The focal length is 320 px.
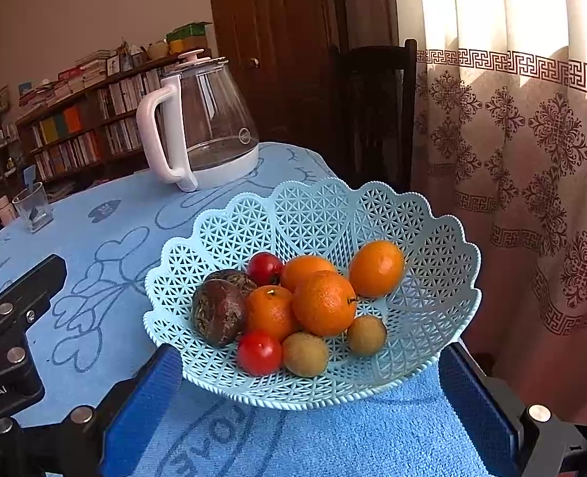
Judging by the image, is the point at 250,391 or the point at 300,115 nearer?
the point at 250,391

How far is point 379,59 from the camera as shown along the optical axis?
1.024 metres

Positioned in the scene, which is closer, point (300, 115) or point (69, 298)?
point (69, 298)

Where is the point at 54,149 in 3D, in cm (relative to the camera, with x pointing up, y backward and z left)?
(70.2, -187.2, 181.9)

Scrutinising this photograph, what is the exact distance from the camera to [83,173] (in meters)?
2.043

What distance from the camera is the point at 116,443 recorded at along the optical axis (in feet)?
0.194

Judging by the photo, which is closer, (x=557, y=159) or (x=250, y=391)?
(x=250, y=391)

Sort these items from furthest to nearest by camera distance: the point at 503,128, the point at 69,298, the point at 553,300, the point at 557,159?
the point at 503,128
the point at 557,159
the point at 553,300
the point at 69,298

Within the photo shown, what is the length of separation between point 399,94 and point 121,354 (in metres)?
1.233

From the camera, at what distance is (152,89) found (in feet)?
5.570

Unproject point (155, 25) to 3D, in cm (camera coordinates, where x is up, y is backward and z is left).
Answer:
(135.7, -156.2, 88.4)

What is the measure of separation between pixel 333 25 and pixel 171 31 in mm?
1002

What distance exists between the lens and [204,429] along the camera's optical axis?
0.154m

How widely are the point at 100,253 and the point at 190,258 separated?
0.620ft

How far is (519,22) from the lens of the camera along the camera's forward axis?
39.4 centimetres

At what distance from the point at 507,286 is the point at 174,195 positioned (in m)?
0.757

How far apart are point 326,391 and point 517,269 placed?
70.7 cm

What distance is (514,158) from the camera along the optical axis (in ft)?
1.779

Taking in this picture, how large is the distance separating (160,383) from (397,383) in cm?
9.4

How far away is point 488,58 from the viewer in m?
0.579

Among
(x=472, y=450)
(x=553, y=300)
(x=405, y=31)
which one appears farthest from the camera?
(x=405, y=31)

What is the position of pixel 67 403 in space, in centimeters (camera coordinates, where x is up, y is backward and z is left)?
(-11.8, -17.0, 17.0)

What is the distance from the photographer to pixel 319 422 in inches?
5.90
